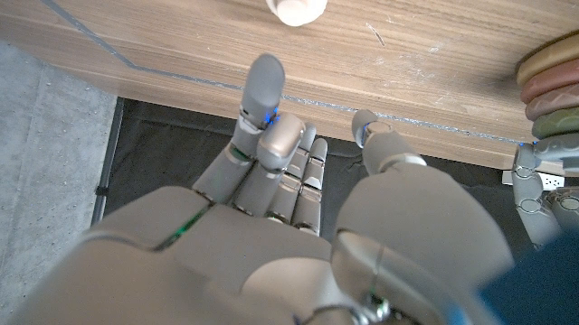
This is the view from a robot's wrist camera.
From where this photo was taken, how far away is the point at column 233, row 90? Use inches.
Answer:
15.7
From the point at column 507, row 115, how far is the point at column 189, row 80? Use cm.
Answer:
54.5
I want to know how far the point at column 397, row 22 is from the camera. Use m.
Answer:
0.180
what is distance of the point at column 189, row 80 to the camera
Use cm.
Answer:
39.0
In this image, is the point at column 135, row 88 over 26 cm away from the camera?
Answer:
Yes.
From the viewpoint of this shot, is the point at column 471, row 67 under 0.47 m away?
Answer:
Yes.
